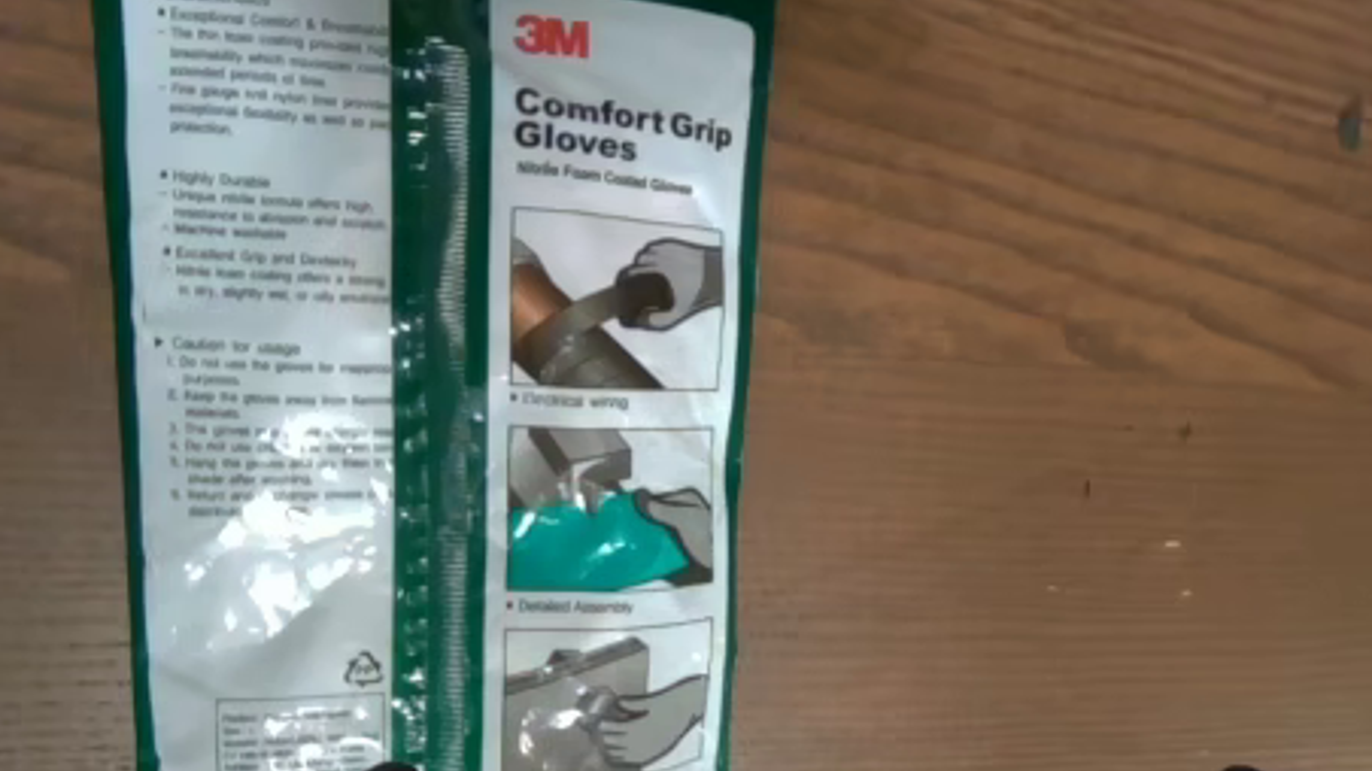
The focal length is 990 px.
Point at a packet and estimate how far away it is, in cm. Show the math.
Position in the image: (438, 110)
Opposite edges: (125, 468), (739, 468)
Size in pixels = 739 - 125 = 614 px
Actual size ~ 13.3 cm
Distance from the camera = focal length * actual size / size in pixels = 990 * 13.3 / 614 = 21.4 cm
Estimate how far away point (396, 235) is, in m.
0.208
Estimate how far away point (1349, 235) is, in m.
0.313
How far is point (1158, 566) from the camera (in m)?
0.310
